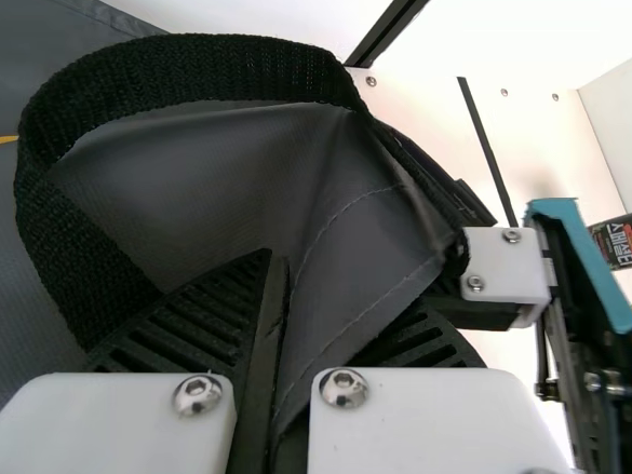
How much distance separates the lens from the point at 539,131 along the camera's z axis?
0.641 meters

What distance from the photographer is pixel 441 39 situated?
1.596 ft

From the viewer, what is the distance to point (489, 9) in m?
0.452

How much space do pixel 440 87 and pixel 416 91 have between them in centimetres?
4.7

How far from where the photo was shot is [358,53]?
474 millimetres

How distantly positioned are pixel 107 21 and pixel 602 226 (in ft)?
1.959

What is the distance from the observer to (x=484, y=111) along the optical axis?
1.933 feet

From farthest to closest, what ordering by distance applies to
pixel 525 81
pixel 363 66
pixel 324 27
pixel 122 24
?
pixel 525 81 > pixel 363 66 > pixel 324 27 > pixel 122 24

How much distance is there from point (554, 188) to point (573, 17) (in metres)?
0.232

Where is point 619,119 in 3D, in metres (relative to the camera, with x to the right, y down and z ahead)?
(0.510, -0.198, 0.685)

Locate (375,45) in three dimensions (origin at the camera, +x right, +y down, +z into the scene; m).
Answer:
(0.067, -0.216, 0.468)

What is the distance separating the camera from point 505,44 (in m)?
0.531

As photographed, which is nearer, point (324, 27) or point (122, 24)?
point (122, 24)

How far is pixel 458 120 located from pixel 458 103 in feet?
0.095

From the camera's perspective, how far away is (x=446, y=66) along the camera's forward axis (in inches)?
21.65

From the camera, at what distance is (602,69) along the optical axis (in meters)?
0.676

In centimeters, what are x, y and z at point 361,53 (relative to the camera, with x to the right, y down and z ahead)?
(5.2, -21.0, 47.5)

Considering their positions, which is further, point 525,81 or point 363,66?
point 525,81

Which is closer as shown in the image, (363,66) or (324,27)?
(324,27)

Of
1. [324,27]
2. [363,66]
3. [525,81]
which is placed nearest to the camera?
[324,27]

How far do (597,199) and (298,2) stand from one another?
1.878 ft

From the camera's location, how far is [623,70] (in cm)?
67.1

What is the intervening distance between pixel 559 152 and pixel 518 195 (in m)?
0.150
